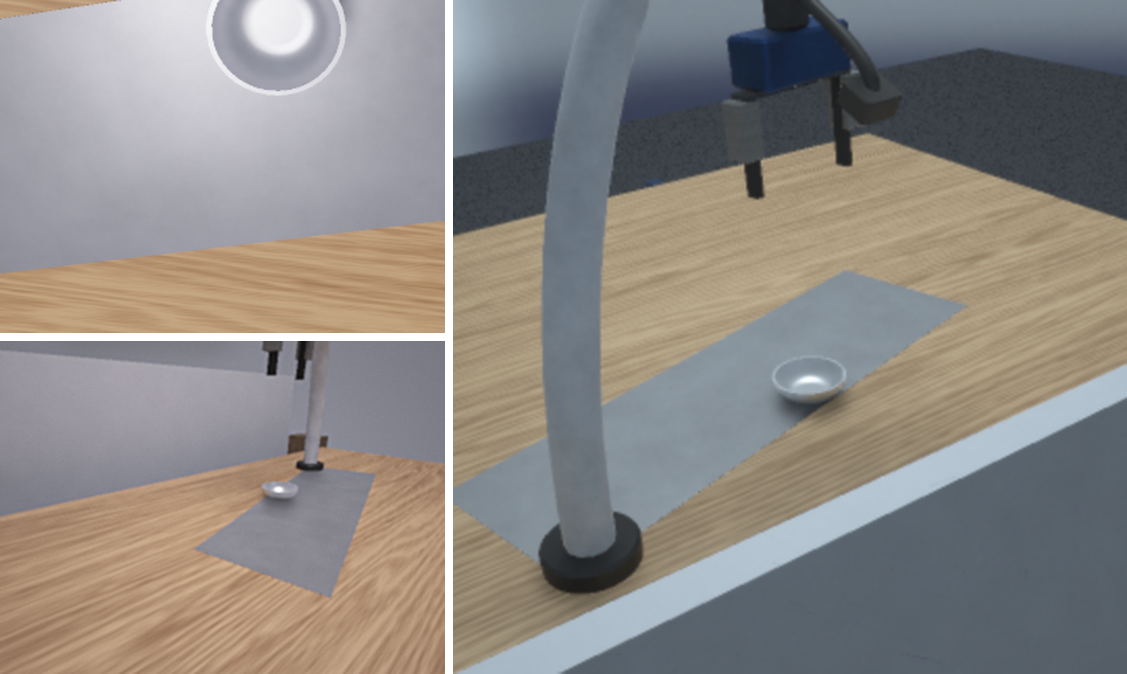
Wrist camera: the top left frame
Prompt: Less than 60 centimetres between the lens and the bowl @ (276, 28)? True or false?
Response: True

Prompt: Can you tell me whether pixel (86, 313) or pixel (88, 152) is closer to the camera?
Response: pixel (88, 152)

Prompt: How far does pixel (396, 173) lie from the point of view of this shot (centimetres)? Digits only.
Response: 39.7

